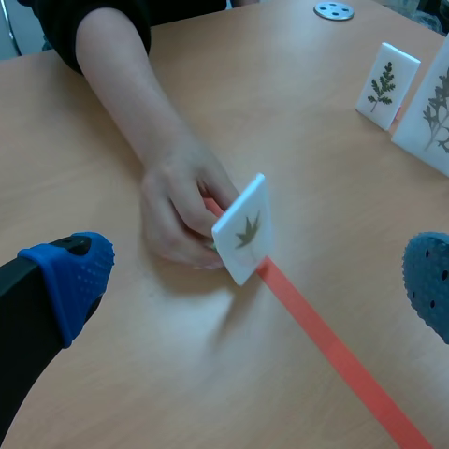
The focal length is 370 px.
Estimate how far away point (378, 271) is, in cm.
34.0
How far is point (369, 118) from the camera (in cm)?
48.8
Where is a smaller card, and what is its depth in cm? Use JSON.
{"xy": [393, 72], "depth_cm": 43.9}
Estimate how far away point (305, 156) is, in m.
0.423
